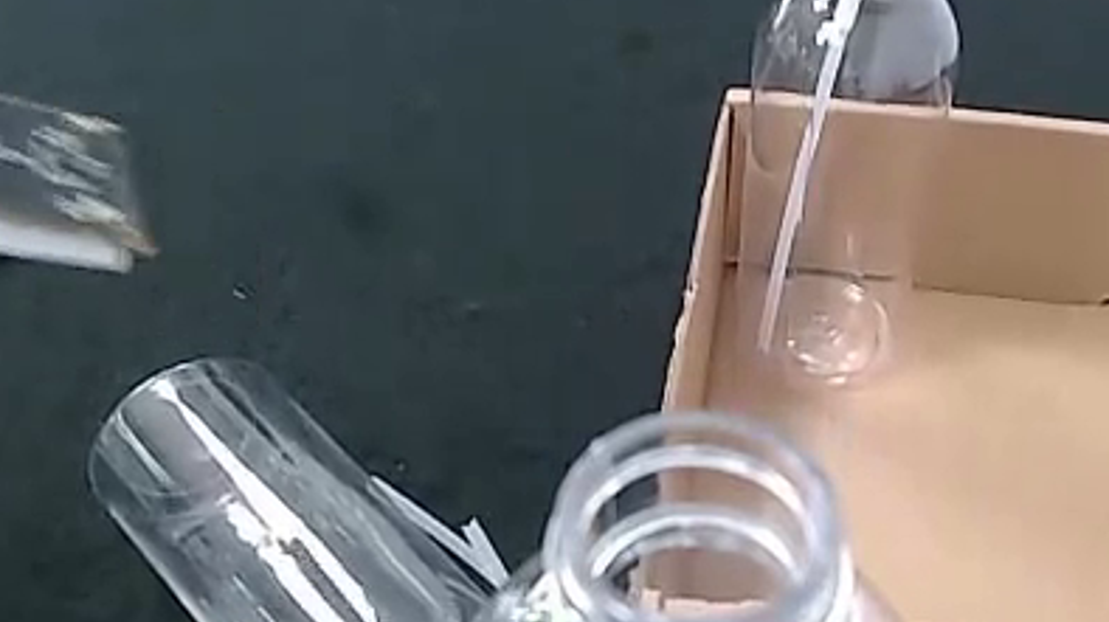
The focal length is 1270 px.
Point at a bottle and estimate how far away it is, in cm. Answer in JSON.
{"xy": [859, 29], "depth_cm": 23.8}
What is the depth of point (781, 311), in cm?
28.7
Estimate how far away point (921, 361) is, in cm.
29.7
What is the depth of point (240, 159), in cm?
32.9
